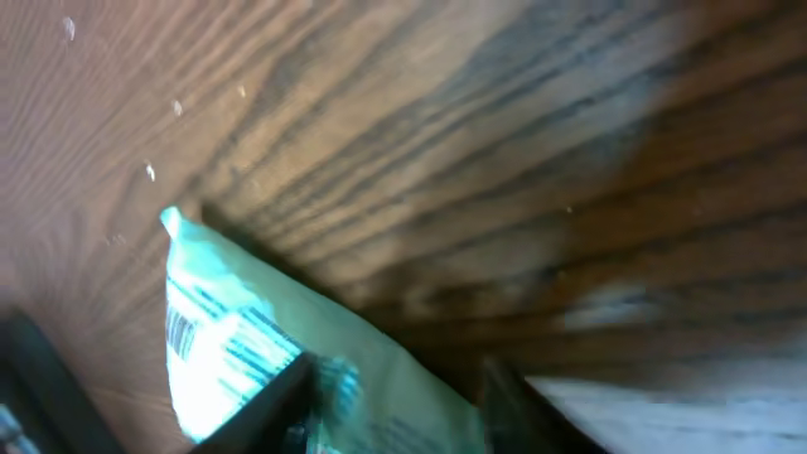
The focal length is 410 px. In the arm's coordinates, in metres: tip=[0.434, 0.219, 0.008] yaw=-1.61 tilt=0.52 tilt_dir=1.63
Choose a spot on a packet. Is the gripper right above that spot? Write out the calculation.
Packet: pixel (252, 341)
Spot straight below the gripper: (430, 332)
Offset right in the picture ≈ -0.039 m
Offset up in the picture ≈ -0.002 m
Picture right, in the arm's axes = (cos(yaw), sin(yaw)) = (cos(-1.61), sin(-1.61)) = (-0.039, -0.999)
Picture up, in the arm's axes = (-sin(yaw), cos(yaw)) = (0.999, -0.039)
Move = offset right × picture right + offset up × picture up = -0.039 × (-0.039, -0.999) + (-0.002) × (0.999, -0.039) = (0.000, 0.039) m
Target = tip + move = (0.434, 0.219) + (0.000, 0.039) = (0.434, 0.258) m
Length of the move = √(0.000² + 0.039²) = 0.039 m
Lined up (within 0.02 m)? 0.039 ≥ 0.02, so no
